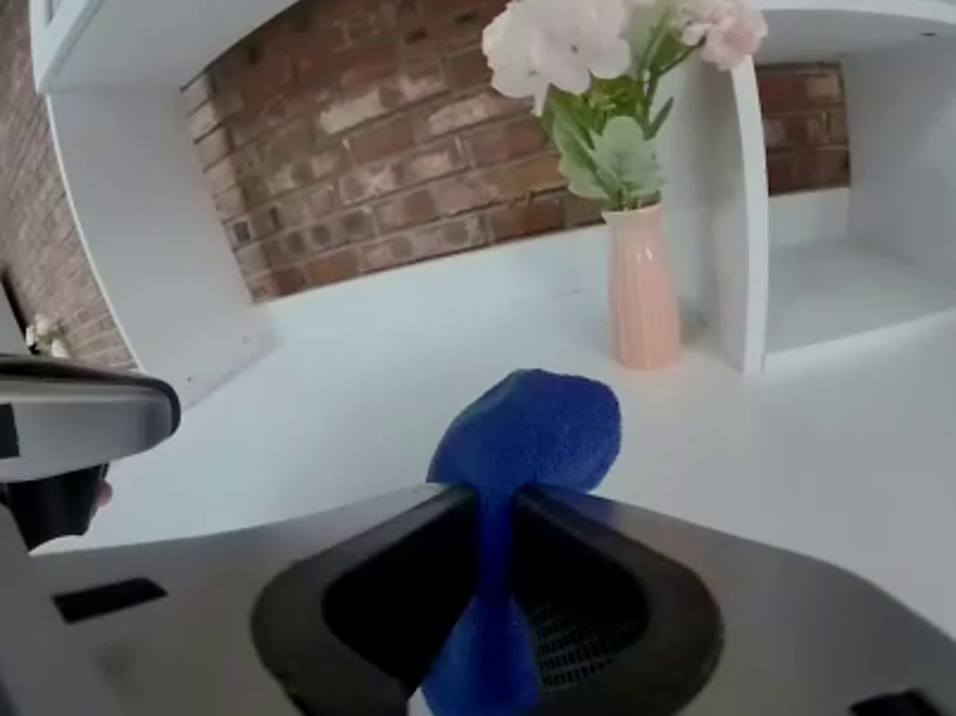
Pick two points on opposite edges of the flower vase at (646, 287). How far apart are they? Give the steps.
Real span ≈ 4.8 cm
Endpoints: (610, 290), (674, 286)
Span in the image = √((674 - 610)² + (290 - 286)²) = 64 px
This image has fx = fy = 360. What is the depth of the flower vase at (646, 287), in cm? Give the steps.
Distance from the camera = focal length × real span / span in the image = 360 × 4.8 / 64 = 27.0 cm
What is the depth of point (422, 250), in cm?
57.1
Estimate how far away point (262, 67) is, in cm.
48.2
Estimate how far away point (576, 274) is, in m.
0.456
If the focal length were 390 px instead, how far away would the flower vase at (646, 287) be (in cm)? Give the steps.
Distance from the camera = focal length × real span / span in the image = 390 × 4.8 / 64 = 29.2 cm
